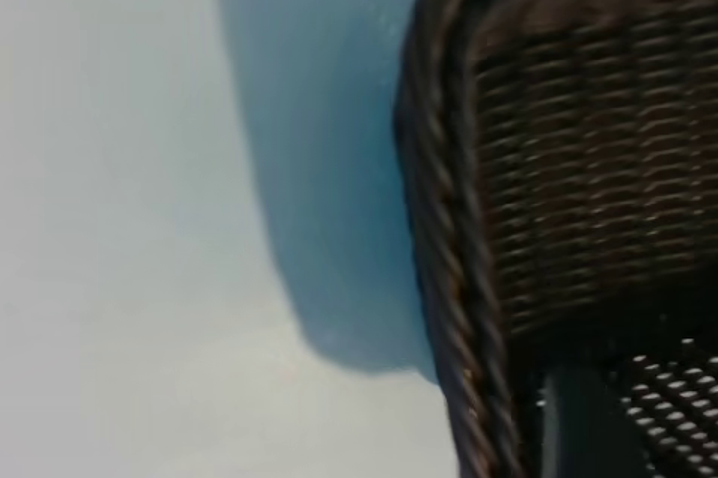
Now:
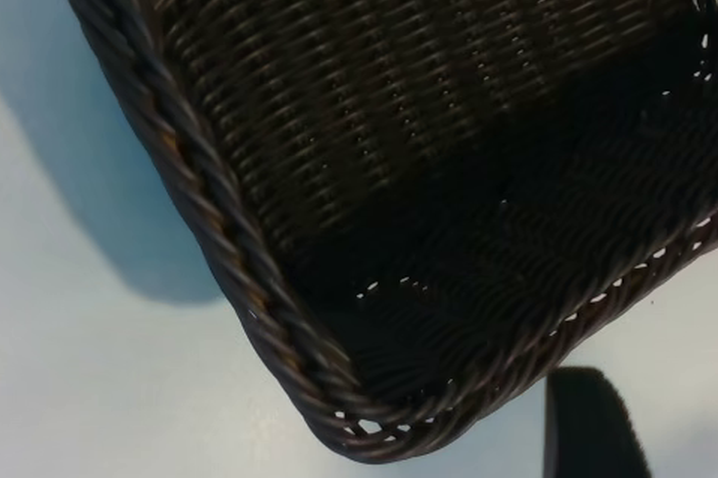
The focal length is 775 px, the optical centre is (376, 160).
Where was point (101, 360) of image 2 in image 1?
[230, 466]
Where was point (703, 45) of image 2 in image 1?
out of view
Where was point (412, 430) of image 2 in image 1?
out of view
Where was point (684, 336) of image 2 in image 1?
out of view
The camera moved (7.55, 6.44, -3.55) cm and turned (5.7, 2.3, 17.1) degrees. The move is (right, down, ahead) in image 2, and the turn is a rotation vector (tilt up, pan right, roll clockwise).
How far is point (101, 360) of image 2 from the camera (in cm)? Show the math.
Match in image 1: (230, 466)
Lens distortion: small
With the camera's turn undone = (230, 466) rotated by (-5.7, -2.3, -17.1) degrees = (304, 597)
Disparity in y = 597 - 360 = 237 px
Pixels from centre = 597 - 160 = 437 px
Depth = (focal length * move down - pixels from centre * move ahead) / disparity = (775 * 6.44 - 437 * (-3.55)) / 237 = (4991 - (-1551.35)) / 237 = 6542.35 / 237 = 27.6 cm
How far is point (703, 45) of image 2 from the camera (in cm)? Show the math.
Match in image 1: out of view, so can't triangulate
Estimated depth: about 34.1 cm
